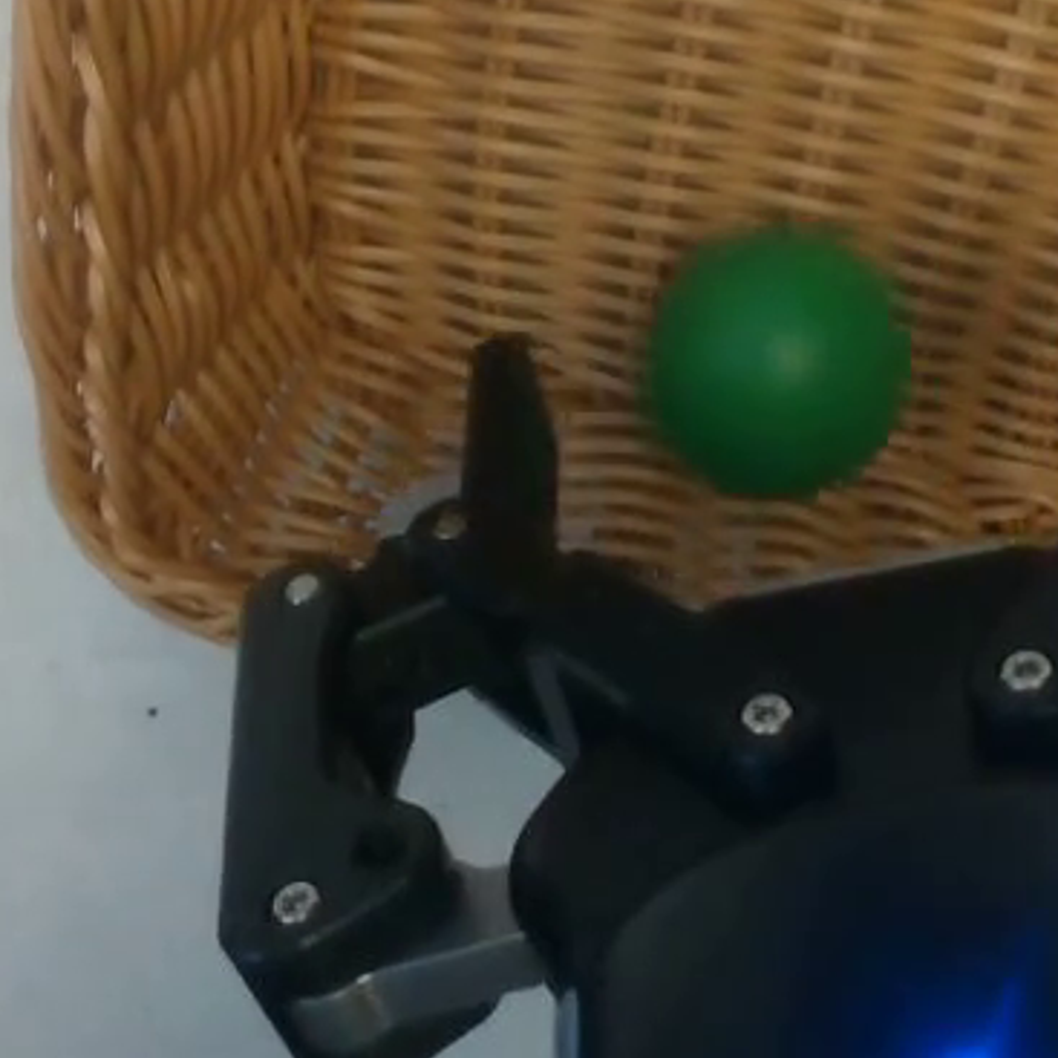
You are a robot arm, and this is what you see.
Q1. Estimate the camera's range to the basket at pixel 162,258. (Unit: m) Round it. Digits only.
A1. 0.27

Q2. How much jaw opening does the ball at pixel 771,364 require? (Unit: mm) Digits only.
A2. 43

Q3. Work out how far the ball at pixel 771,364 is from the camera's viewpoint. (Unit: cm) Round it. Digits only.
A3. 28

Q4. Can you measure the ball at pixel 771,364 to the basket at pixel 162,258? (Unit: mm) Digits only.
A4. 96

